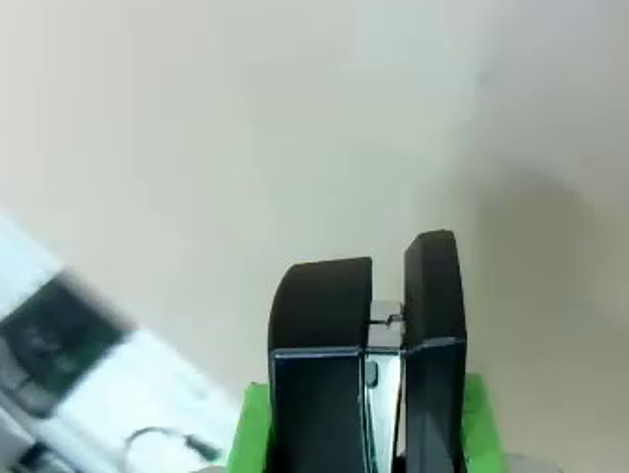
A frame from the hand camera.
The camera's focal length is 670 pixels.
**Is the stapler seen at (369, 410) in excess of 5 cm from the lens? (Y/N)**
Y.

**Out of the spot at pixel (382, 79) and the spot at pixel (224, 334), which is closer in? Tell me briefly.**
Looks like the spot at pixel (382, 79).

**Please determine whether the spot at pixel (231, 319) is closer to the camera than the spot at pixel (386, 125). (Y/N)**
N.

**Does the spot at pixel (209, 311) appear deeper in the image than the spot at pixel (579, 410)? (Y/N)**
Y.

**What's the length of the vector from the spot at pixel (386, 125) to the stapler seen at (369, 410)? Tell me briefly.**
Straight line: 9 cm.

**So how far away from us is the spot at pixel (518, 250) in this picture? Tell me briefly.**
Around 19 cm.

